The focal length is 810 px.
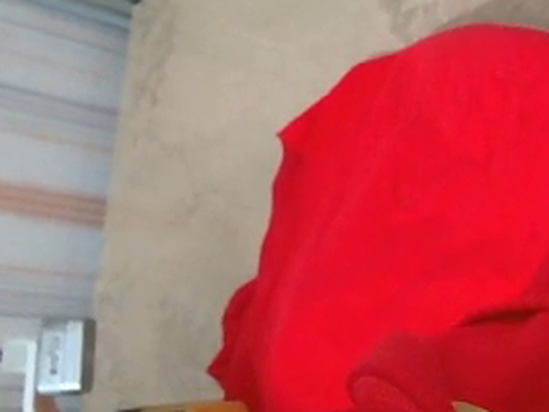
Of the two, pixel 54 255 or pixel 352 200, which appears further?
pixel 54 255

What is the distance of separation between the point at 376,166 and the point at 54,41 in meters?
0.60

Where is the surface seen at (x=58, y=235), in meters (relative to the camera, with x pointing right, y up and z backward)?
(-0.229, -0.030, -0.926)

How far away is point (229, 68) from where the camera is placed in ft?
2.32

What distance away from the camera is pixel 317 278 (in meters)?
0.45

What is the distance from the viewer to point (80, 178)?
945mm

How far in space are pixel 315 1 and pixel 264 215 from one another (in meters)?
0.17

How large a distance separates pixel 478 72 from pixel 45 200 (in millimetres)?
636

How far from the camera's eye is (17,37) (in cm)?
92.3

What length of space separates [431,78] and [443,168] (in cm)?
5.2

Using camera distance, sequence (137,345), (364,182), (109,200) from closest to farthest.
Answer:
(364,182), (137,345), (109,200)

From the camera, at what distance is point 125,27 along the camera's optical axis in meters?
0.99

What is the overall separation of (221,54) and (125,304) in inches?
10.19

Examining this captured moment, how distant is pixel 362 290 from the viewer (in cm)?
42.3

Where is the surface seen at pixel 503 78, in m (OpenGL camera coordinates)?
(0.110, 0.062, -0.376)

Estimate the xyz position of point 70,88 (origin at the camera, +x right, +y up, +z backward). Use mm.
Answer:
(-225, 133, -948)

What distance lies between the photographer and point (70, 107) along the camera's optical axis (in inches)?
37.26

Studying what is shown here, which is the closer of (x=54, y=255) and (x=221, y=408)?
(x=221, y=408)

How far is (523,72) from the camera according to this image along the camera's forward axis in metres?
0.36

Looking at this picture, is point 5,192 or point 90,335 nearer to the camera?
point 90,335

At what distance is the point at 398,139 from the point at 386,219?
0.04 m

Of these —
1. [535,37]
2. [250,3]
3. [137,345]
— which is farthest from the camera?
[137,345]

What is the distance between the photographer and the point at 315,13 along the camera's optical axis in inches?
23.78
